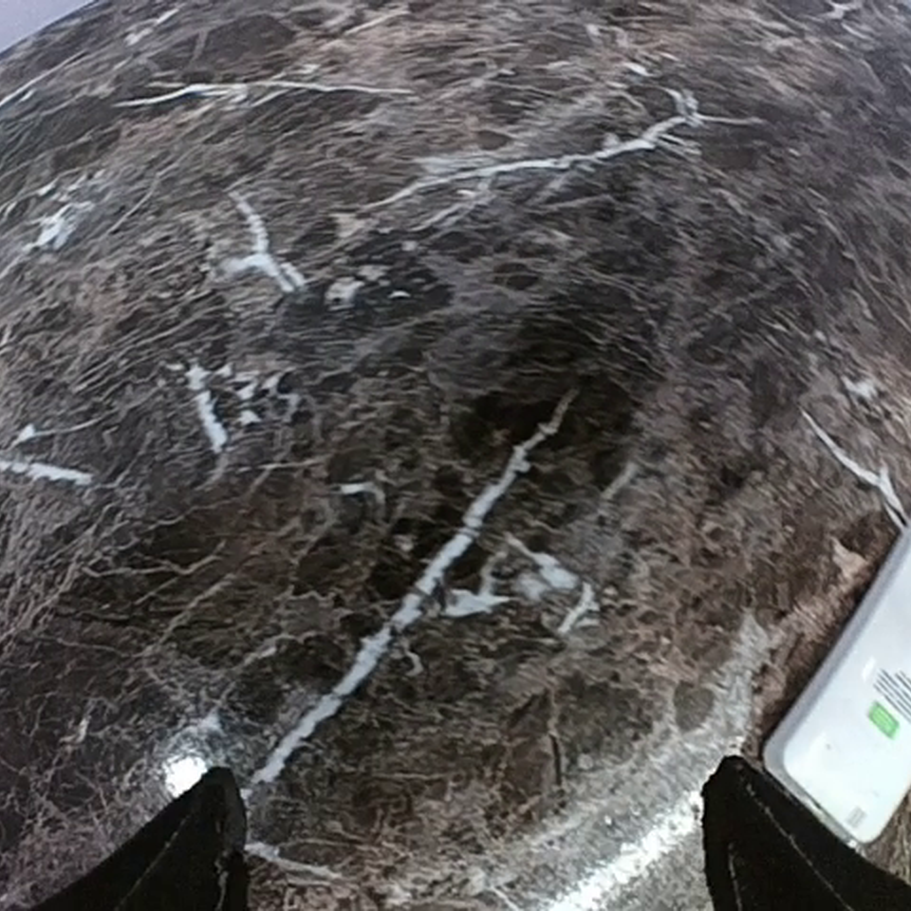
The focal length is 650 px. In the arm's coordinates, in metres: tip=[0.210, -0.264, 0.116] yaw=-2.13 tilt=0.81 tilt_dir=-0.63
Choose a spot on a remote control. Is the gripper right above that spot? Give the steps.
Remote control: at (896, 665)
Going straight down, the gripper lands at: (453, 760)
Error right in the image ≈ 0.155 m
Error up in the image ≈ 0.017 m
Image right, in the arm's axes = (cos(yaw), sin(yaw)) = (cos(-2.13), sin(-2.13)) = (-0.531, -0.848)
Image up, in the arm's axes = (-sin(yaw), cos(yaw)) = (0.848, -0.531)
Move = error right × image right + error up × image up = 0.155 × (-0.531, -0.848) + 0.017 × (0.848, -0.531) = (-0.068, -0.140) m
Target = tip + move = (0.210, -0.264) + (-0.068, -0.140) = (0.142, -0.404) m
Distance to move = √((-0.068)² + (-0.140)²) = 0.156 m
Lined up (within 0.02 m)? 0.156 ≥ 0.02, so no
